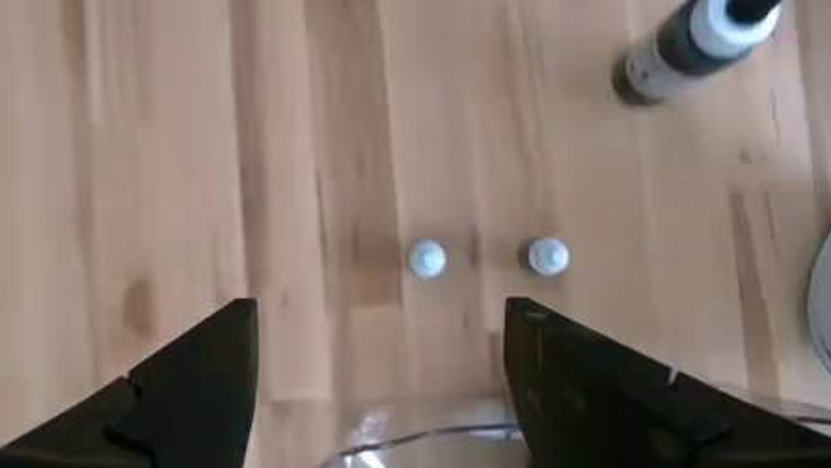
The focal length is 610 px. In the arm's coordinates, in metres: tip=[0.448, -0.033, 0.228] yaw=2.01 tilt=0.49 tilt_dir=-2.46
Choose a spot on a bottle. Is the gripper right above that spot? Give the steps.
Bottle: at (723, 21)
Where the gripper would land: (400, 300)
Gap right in the image ≈ 0.130 m
Gap up in the image ≈ 0.111 m
Image right, in the arm's axes = (cos(yaw), sin(yaw)) = (cos(2.01), sin(2.01)) = (-0.425, 0.905)
Image up, in the arm's axes = (-sin(yaw), cos(yaw)) = (-0.905, -0.425)
Move = gap right × image right + gap up × image up = 0.130 × (-0.425, 0.905) + 0.111 × (-0.905, -0.425) = (-0.156, 0.070) m
Target = tip + move = (0.448, -0.033) + (-0.156, 0.070) = (0.292, 0.037) m
Length of the move = √((-0.156)² + 0.070²) = 0.171 m
Lined up (within 0.02 m)? 0.171 ≥ 0.02, so no
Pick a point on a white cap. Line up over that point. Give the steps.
White cap: at (546, 252)
Where the gripper would land: (400, 300)
Gap right in the image ≈ 0.072 m
Gap up in the image ≈ 0.024 m
Image right, in the arm's axes = (cos(yaw), sin(yaw)) = (cos(2.01), sin(2.01)) = (-0.425, 0.905)
Image up, in the arm's axes = (-sin(yaw), cos(yaw)) = (-0.905, -0.425)
Move = gap right × image right + gap up × image up = 0.072 × (-0.425, 0.905) + 0.024 × (-0.905, -0.425) = (-0.052, 0.055) m
Target = tip + move = (0.448, -0.033) + (-0.052, 0.055) = (0.396, 0.022) m
Length of the move = √((-0.052)² + 0.055²) = 0.076 m
Lined up to begin with (within 0.02 m)? 0.076 ≥ 0.02, so no
